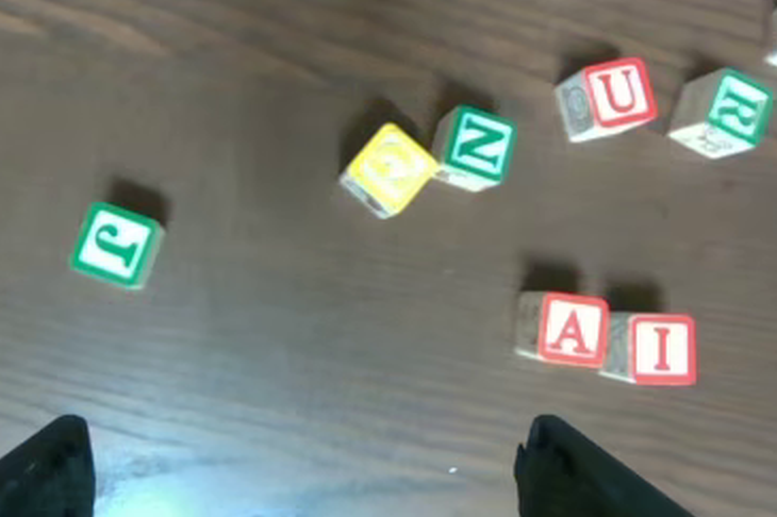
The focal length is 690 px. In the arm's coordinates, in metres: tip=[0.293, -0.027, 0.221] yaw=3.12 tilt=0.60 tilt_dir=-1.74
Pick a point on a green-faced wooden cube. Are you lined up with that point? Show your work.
Green-faced wooden cube: at (118, 235)
Going straight down, the gripper lands at: (248, 348)
Error right in the image ≈ -0.056 m
Error up in the image ≈ 0.049 m
Image right, in the arm's axes = (cos(yaw), sin(yaw)) = (cos(3.12), sin(3.12)) = (-1.000, 0.022)
Image up, in the arm's axes = (-sin(yaw), cos(yaw)) = (-0.022, -1.000)
Move = error right × image right + error up × image up = -0.056 × (-1.000, 0.022) + 0.049 × (-0.022, -1.000) = (0.055, -0.050) m
Goal = tip + move = (0.293, -0.027) + (0.055, -0.050) = (0.348, -0.077) m
Length of the move = √(0.055² + (-0.050)²) = 0.074 m
Lined up (within 0.02 m)? 0.074 ≥ 0.02, so no
